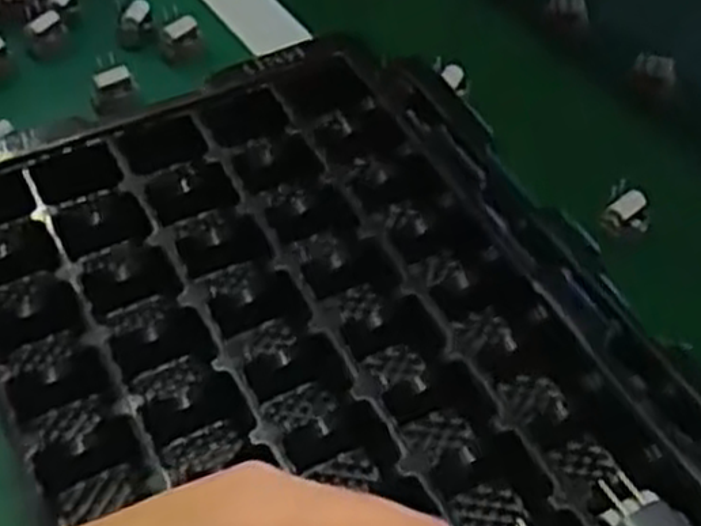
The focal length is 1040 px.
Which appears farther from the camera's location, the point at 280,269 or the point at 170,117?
the point at 170,117

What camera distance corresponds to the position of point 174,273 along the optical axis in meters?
0.412

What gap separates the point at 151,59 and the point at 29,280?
27.0 cm

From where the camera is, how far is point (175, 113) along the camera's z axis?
1.472 ft

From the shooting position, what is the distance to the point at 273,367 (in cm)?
38.2

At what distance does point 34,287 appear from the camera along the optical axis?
42.4 centimetres

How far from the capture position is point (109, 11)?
2.214 ft

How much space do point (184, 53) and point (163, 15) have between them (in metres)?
0.028

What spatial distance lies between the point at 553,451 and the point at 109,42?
1.386 feet

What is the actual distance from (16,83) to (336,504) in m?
0.480

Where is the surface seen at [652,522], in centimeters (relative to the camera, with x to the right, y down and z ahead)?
(9.6, 8.2, 33.3)

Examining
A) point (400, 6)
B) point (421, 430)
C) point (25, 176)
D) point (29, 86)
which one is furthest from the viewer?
point (400, 6)

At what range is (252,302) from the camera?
401 millimetres

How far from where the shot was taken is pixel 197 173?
0.450 m

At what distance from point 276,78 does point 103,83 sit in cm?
19.3

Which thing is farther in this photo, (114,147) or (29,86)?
(29,86)

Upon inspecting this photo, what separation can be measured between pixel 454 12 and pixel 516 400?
395mm

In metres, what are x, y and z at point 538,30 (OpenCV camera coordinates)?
(0.125, -0.154, 0.697)

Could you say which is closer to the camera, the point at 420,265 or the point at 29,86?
the point at 420,265

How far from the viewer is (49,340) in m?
0.401

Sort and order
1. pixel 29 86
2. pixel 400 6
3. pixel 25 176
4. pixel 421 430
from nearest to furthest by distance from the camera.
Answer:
pixel 421 430, pixel 25 176, pixel 29 86, pixel 400 6

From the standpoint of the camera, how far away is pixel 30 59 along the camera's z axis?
2.130ft

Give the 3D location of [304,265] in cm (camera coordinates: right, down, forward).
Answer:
(-1.8, 0.1, 40.2)
